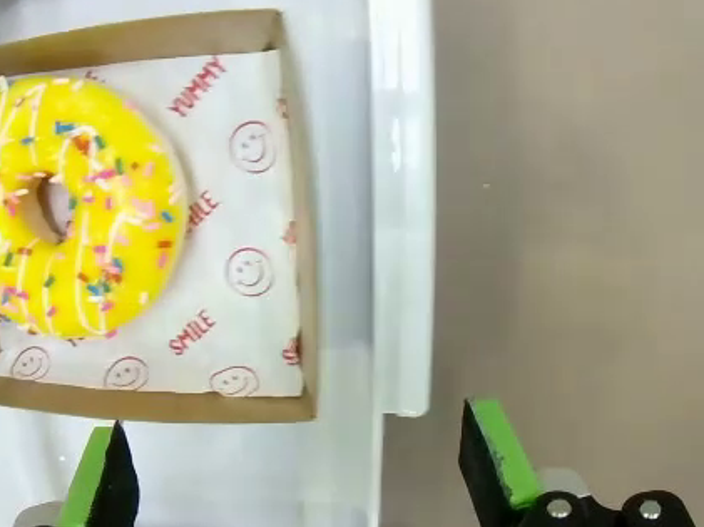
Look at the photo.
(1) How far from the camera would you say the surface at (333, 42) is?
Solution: About 187 mm.
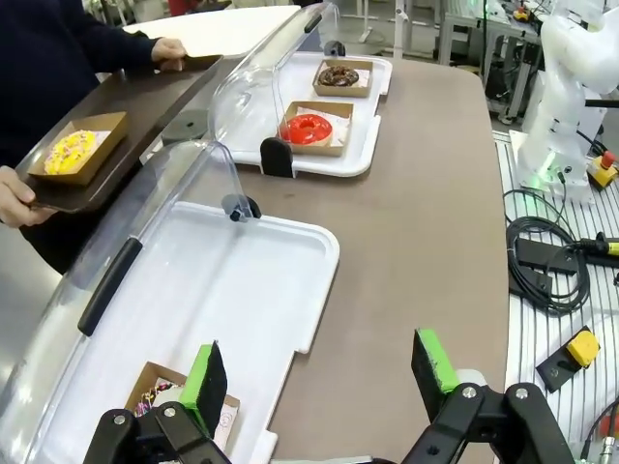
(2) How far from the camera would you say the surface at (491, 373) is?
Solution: About 368 mm.
